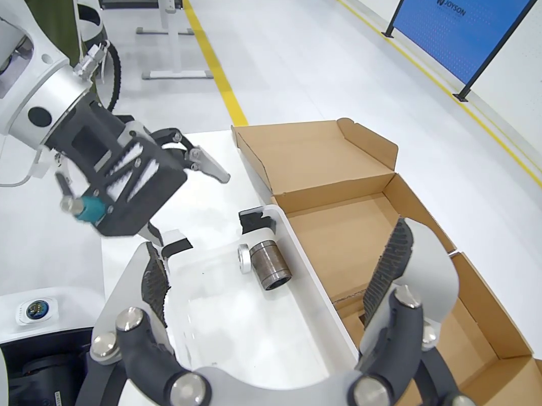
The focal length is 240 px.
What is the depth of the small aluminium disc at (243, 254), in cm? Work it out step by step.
True size ≈ 4.9 cm
Endpoints: (243, 243), (245, 273)
Size in the image = √((245 - 243)² + (273 - 243)²) = 30 px
Depth = focal length × true size / size in the image = 240 × 4.9 / 30 = 39.2 cm
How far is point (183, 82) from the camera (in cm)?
174.5
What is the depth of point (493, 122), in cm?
234.0
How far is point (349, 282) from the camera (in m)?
0.456
